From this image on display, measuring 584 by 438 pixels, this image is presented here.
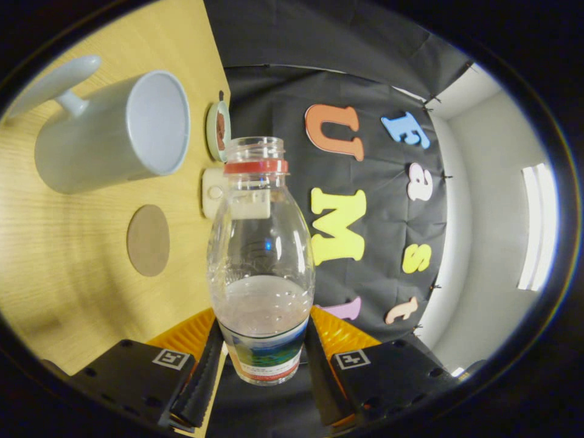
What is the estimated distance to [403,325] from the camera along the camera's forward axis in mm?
1047

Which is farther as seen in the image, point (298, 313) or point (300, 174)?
point (300, 174)

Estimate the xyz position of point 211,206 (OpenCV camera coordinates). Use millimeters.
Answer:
(-177, -33, 414)

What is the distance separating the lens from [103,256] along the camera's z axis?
0.134 m

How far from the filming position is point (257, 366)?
0.316 feet

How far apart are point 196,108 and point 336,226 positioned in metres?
0.716

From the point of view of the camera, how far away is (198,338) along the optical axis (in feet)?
0.273

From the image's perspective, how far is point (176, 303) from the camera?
272mm

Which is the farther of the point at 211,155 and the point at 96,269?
the point at 211,155

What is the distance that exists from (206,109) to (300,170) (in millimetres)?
450

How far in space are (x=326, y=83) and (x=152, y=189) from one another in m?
1.017

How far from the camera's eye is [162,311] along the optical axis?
8.83 inches

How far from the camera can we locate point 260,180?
9.1 cm

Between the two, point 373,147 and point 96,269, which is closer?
point 96,269

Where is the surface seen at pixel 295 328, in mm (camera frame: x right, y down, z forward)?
(4, 69, 95)

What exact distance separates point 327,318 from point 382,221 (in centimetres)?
91.5

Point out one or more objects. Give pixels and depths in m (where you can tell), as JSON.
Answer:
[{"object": "small dish", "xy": [219, 131]}, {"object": "bottle", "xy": [260, 255], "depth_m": 0.088}, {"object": "round brown coaster", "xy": [148, 240], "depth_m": 0.225}, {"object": "wooden table", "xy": [50, 261]}, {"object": "pale mug-shaped cup", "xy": [111, 143]}]

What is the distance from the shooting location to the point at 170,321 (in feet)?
0.778
